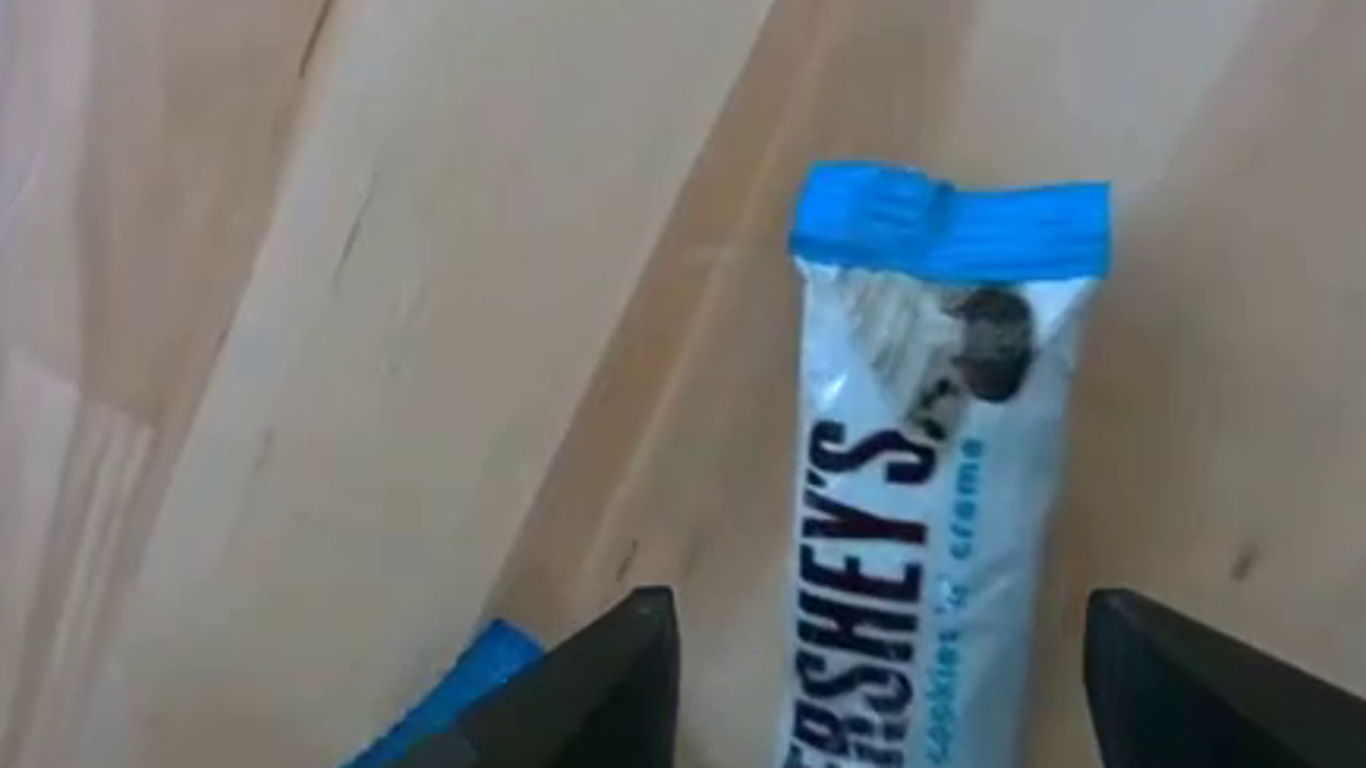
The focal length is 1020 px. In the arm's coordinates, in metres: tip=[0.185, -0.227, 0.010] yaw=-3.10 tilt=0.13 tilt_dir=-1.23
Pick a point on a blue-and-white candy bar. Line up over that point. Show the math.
Blue-and-white candy bar: pixel (917, 555)
Where the gripper would land: (886, 626)
Offset right in the picture ≈ 0.003 m
Offset up in the picture ≈ 0.009 m
Picture right, in the arm's axes = (cos(yaw), sin(yaw)) = (cos(-3.10), sin(-3.10)) = (-0.999, -0.042)
Picture up, in the arm's axes = (-sin(yaw), cos(yaw)) = (0.042, -0.999)
Move = offset right × picture right + offset up × picture up = 0.003 × (-0.999, -0.042) + 0.009 × (0.042, -0.999) = (-0.003, -0.009) m
New position = tip + move = (0.185, -0.227) + (-0.003, -0.009) = (0.182, -0.236) m
Distance to move = √((-0.003)² + (-0.009)²) = 0.009 m
Lined up already (within 0.02 m)? 0.009 < 0.02, so yes
